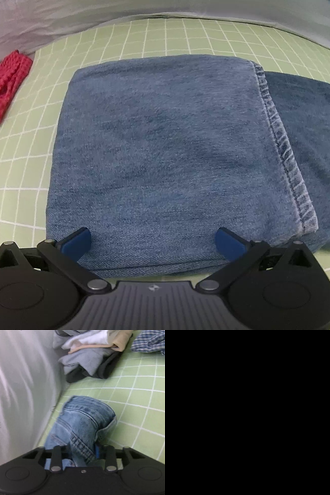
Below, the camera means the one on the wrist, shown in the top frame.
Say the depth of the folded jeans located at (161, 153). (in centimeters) It's about 17.4 cm away.
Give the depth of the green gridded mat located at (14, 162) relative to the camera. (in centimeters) Around 21.5 cm.
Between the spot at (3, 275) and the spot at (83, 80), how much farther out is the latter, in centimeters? About 17.4 cm further away.
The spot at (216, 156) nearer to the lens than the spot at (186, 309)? no
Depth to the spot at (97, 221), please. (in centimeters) Roughly 14.9 cm from the viewpoint.
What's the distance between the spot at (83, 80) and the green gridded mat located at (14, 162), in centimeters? It comes to 15.3 cm.
